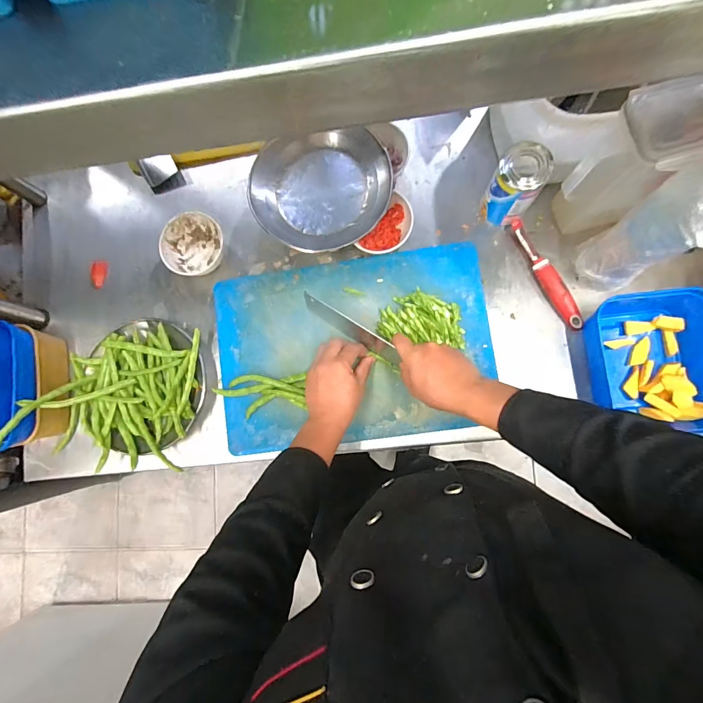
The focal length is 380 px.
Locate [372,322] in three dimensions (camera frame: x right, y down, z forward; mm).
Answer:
(33, -46, 622)

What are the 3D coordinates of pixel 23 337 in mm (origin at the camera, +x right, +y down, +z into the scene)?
(-511, -22, 584)

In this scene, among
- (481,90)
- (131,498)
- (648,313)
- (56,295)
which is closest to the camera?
(481,90)

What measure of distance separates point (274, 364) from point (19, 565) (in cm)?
174.4

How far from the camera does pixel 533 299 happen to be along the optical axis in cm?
62.9

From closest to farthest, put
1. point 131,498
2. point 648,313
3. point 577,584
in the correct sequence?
point 577,584 → point 648,313 → point 131,498

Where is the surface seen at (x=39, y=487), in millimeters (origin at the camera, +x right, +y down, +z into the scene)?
(-583, 254, 690)

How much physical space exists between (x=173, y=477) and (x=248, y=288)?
1.161 meters

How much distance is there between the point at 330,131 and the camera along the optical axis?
59.1 cm

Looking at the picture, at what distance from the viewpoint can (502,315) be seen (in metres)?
0.631

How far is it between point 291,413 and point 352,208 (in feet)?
1.115

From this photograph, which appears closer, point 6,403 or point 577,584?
point 577,584

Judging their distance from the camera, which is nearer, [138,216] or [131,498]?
[138,216]

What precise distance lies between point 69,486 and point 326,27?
2.816ft

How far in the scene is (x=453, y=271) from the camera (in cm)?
62.3

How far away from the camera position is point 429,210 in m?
0.667

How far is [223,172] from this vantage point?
0.696 meters

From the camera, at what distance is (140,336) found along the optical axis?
63.9 centimetres

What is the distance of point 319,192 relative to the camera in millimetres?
629

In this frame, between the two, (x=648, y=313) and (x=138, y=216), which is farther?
(x=138, y=216)

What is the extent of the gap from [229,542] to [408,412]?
0.327 m

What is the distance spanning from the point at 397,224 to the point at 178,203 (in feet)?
1.324

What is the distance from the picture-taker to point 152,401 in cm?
62.0
